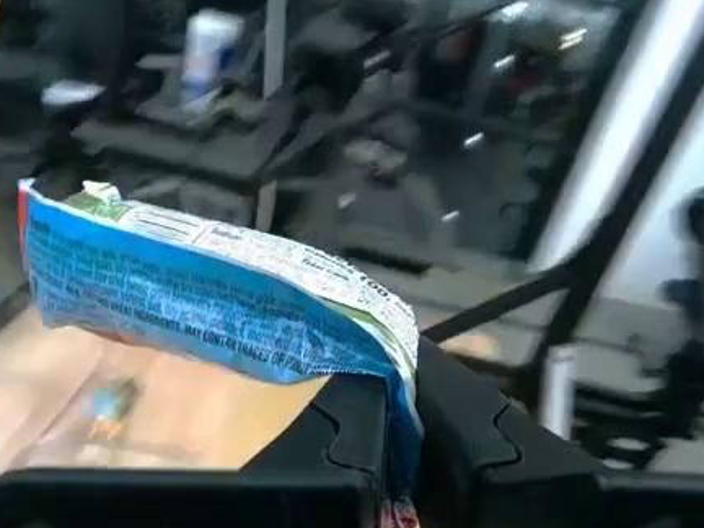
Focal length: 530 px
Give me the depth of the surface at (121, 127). approximately 1005 millimetres
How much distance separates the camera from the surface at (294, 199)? approximately 1013 millimetres
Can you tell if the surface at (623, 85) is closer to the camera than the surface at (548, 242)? yes
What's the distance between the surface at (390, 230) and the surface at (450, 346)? approximately 319 millimetres
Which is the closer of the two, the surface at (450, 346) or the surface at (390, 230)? the surface at (450, 346)
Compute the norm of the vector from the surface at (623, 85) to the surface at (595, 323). approximately 1350 millimetres
